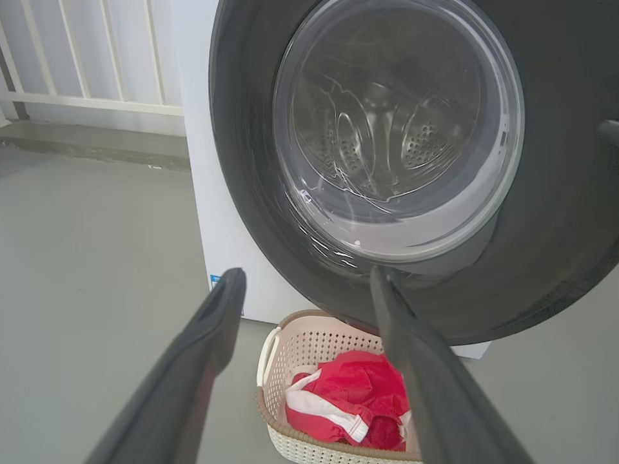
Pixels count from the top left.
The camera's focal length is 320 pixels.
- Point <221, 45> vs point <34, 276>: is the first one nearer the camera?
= Yes
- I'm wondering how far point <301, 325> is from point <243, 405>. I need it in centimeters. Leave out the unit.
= 18.1
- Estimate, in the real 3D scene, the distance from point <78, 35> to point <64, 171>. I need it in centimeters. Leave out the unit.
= 55.6
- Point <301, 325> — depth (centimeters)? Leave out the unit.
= 57.5
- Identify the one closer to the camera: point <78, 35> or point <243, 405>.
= point <243, 405>
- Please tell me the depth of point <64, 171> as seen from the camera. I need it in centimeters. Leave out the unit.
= 135.8
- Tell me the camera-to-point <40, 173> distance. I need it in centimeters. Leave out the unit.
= 132.7
